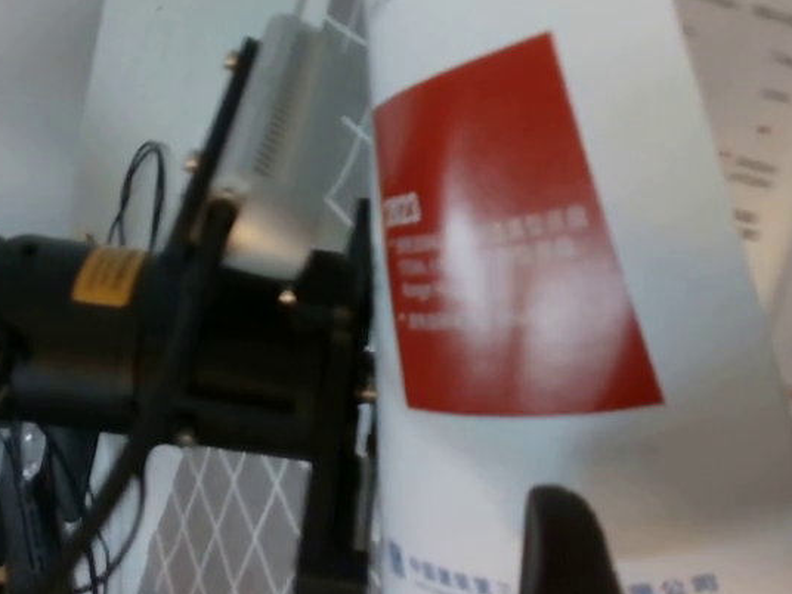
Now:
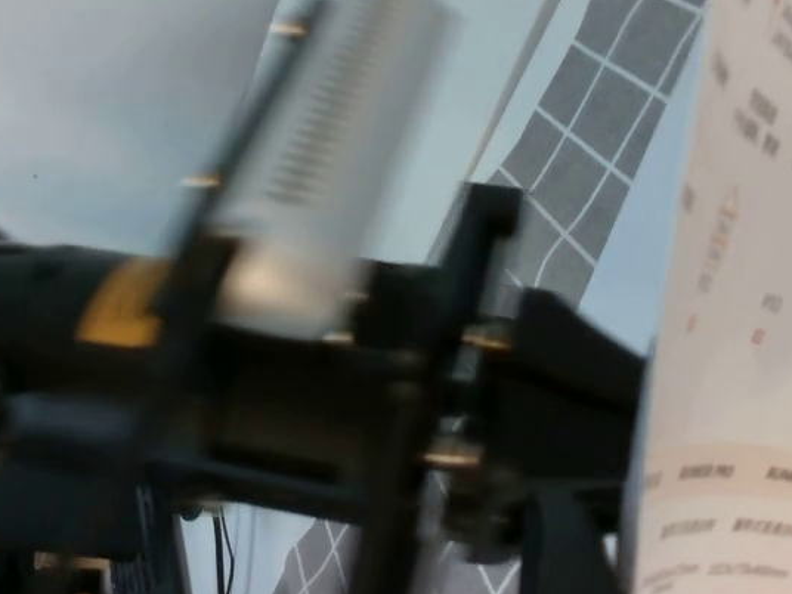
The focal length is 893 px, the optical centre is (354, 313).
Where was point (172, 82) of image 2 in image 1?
[12, 82]
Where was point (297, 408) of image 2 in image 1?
moved
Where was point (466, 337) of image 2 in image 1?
moved
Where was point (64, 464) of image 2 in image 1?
moved
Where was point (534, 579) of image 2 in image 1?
on the gripper
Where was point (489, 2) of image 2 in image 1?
out of view
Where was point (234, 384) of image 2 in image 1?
moved
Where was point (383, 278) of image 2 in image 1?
moved
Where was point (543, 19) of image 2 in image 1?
out of view
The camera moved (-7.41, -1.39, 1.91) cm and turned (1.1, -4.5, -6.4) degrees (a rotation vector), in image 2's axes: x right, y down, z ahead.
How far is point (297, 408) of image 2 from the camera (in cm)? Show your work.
In image 1: it moved, so can't triangulate
Estimated depth ≈ 18.3 cm
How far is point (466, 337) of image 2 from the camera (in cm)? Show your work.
In image 1: it moved, so can't triangulate
Estimated depth ≈ 19.7 cm
